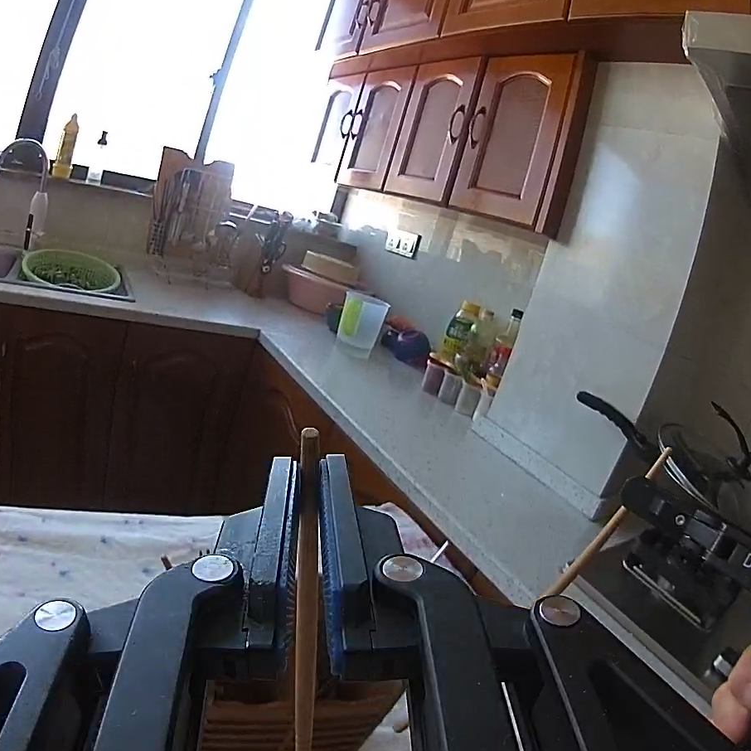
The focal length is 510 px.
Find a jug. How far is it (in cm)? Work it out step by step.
Position in the image: (361, 317)
Edges: (352, 348), (369, 296)
Apparent size = √((369 − 352)² + (348 − 296)²) = 55 px
Actual size ≈ 15.1 cm
Depth = focal length × actual size / apparent size = 510 × 15.1 / 55 = 140.0 cm
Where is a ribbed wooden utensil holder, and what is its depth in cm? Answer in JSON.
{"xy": [278, 731], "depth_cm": 29.3}
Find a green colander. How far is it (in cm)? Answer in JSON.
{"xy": [71, 271], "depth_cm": 142.3}
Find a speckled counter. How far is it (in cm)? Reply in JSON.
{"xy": [411, 428], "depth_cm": 101.8}
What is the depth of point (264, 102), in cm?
192.4
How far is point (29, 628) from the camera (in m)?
0.058
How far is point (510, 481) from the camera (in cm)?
88.3
